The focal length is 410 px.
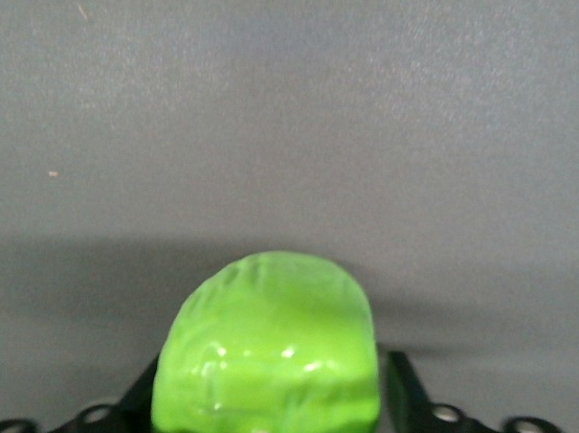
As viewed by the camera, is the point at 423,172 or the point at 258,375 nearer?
the point at 258,375

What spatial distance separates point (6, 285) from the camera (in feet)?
0.56

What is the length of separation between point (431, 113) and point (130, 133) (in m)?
0.12

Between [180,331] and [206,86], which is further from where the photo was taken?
[206,86]

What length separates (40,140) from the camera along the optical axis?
0.543 feet

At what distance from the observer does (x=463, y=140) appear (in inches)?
6.22

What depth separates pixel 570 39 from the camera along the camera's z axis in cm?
15.3

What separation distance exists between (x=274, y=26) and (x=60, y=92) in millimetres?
89

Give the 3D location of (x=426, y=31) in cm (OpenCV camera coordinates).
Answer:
(5.3, -7.1, 15.5)

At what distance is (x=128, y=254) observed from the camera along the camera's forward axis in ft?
0.55

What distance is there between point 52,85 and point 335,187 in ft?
0.39

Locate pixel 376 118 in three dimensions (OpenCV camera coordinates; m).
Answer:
(0.034, -0.038, 0.159)

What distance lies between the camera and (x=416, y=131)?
0.16 meters

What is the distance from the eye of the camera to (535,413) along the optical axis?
167 mm

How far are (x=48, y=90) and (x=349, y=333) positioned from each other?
0.486ft

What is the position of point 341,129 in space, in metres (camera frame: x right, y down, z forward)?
(0.021, -0.034, 0.160)

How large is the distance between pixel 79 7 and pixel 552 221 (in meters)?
0.20

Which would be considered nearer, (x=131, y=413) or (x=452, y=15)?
(x=131, y=413)

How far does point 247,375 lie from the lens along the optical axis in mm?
112

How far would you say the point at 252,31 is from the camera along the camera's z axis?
0.518ft

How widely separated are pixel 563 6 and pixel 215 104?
13.8 cm
